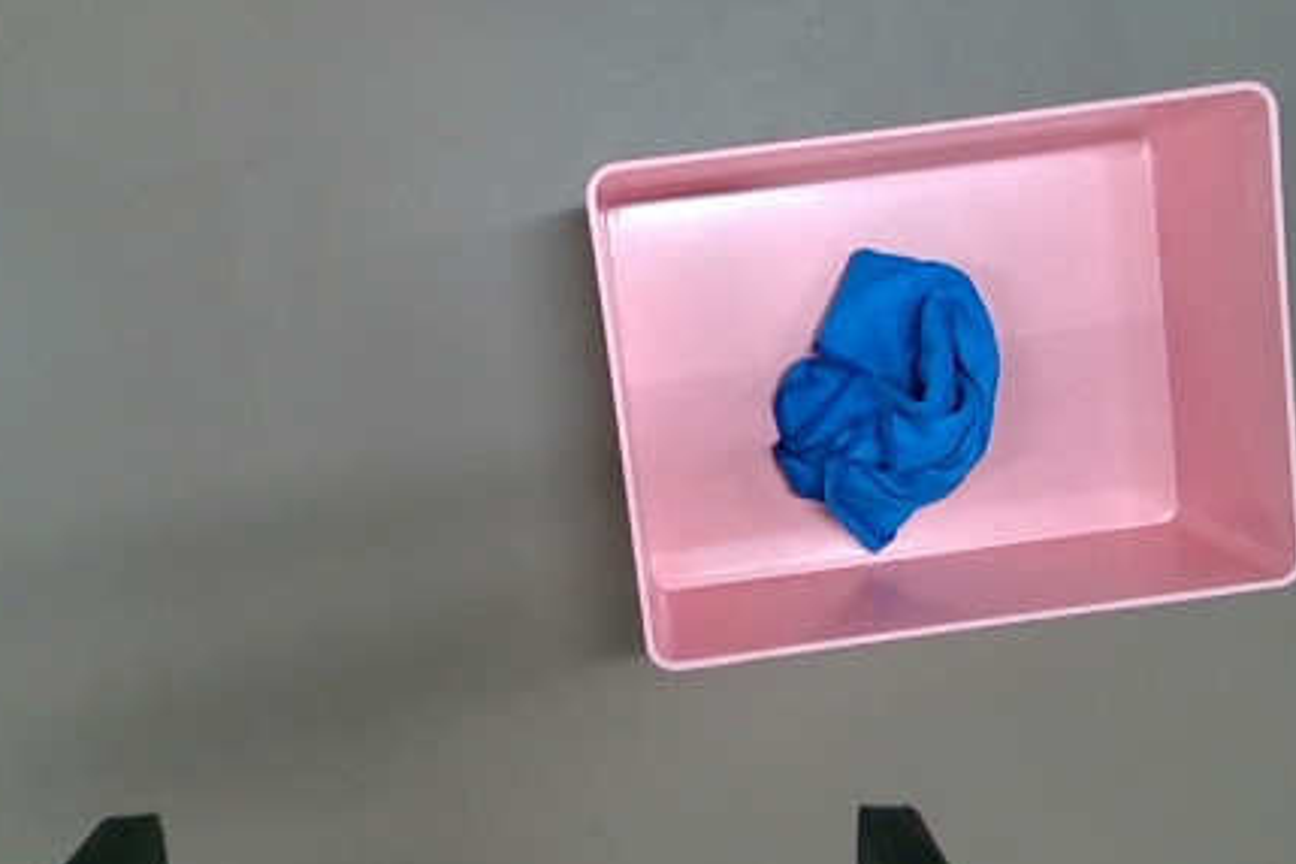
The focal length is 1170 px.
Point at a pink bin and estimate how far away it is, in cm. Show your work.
Pixel: (1116, 228)
Edge pixels: (621, 419), (1287, 334)
Apparent span = sqrt((1287 - 621)^2 + (419 - 334)^2) = 671 px
Actual span: about 33.2 cm
Depth = focal length * actual span / apparent span = 1170 * 33.2 / 671 = 57.9 cm
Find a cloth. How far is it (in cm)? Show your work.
Pixel: (880, 415)
Edge pixels: (831, 508), (963, 273)
Apparent span = sqrt((963 - 831)^2 + (508 - 273)^2) = 270 px
Actual span: about 14.0 cm
Depth = focal length * actual span / apparent span = 1170 * 14.0 / 270 = 60.7 cm
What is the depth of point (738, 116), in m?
0.630
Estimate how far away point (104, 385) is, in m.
0.642
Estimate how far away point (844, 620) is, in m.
0.589
